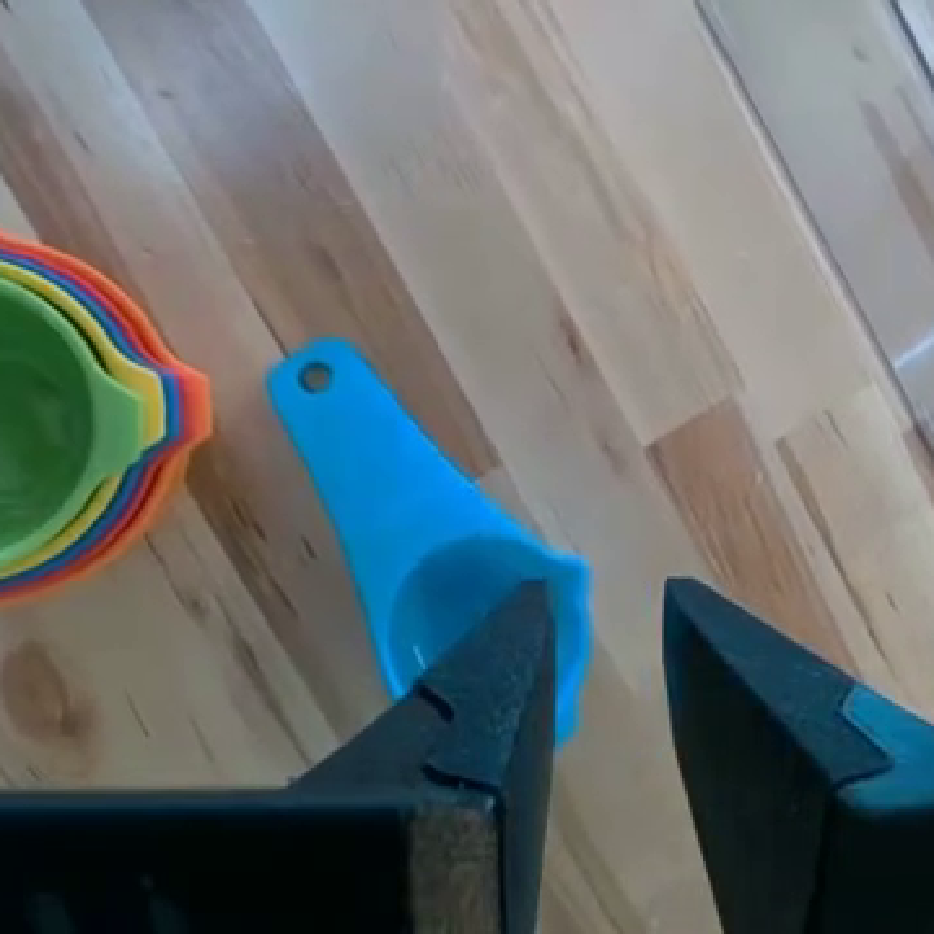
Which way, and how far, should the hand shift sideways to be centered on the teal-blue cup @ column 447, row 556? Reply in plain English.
For the teal-blue cup @ column 447, row 556: 3.8 centimetres left.
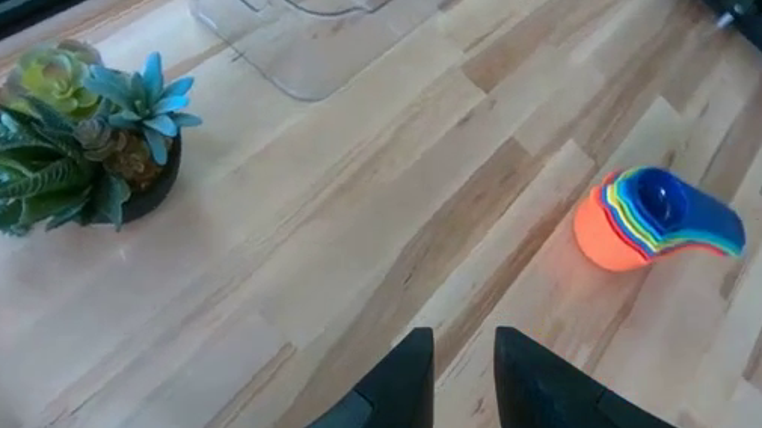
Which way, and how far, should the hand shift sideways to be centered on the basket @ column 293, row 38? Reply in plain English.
For the basket @ column 293, row 38: 12.8 centimetres left.
